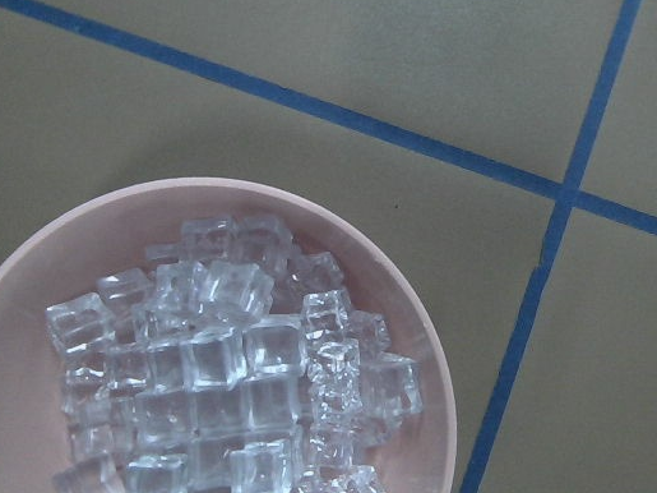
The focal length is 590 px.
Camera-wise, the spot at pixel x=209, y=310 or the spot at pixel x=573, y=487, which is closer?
The spot at pixel x=209, y=310
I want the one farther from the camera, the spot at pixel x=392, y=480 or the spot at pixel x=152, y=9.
The spot at pixel x=152, y=9
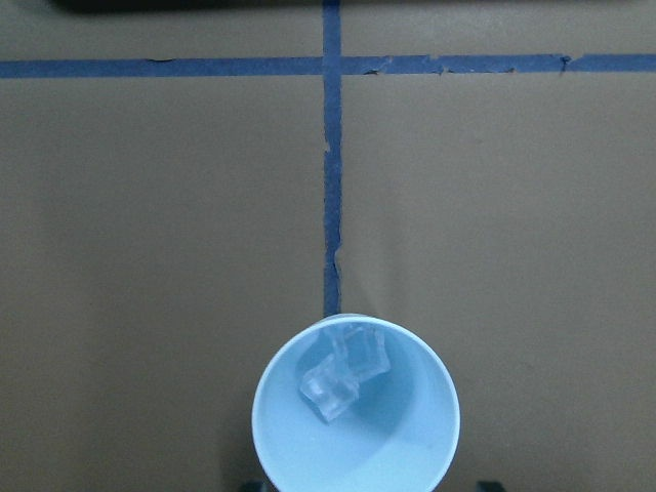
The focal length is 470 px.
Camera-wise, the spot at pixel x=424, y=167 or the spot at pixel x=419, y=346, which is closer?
The spot at pixel x=419, y=346
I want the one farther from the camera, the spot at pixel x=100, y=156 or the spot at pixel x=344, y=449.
The spot at pixel x=100, y=156
